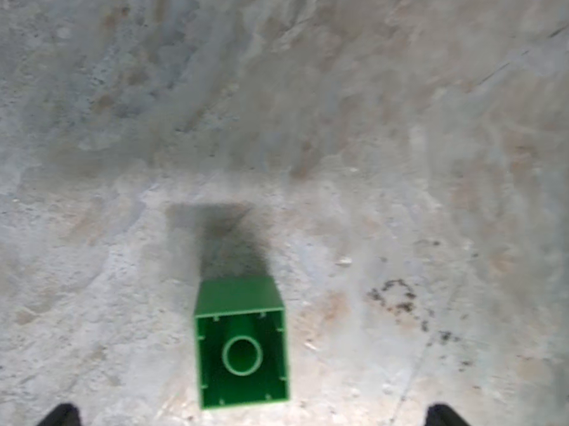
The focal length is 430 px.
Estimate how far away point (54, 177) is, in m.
0.183
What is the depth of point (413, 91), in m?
0.189
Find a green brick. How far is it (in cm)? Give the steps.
Position in the image: (241, 311)
Edge pixels: (196, 345), (285, 338)
Size in pixels = √((285 - 196)² + (345 - 338)²) = 89 px
Real size ≈ 3.1 cm
Depth = focal length · real size / size in pixels = 430 · 3.1 / 89 = 15.0 cm
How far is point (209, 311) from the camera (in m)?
0.148
